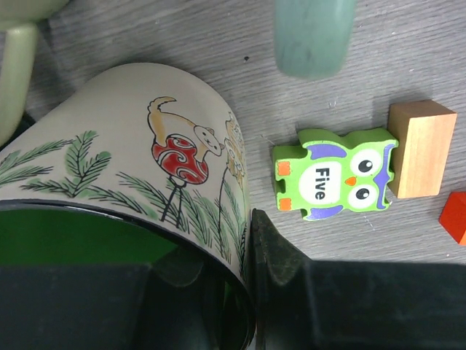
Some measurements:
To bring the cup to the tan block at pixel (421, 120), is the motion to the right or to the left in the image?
right

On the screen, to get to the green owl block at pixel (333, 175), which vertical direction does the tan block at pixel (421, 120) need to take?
down

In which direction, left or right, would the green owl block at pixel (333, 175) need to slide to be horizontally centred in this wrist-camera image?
left

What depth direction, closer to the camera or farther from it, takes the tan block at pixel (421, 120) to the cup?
closer

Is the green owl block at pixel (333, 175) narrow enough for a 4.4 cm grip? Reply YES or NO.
NO

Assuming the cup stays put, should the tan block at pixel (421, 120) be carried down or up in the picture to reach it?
down

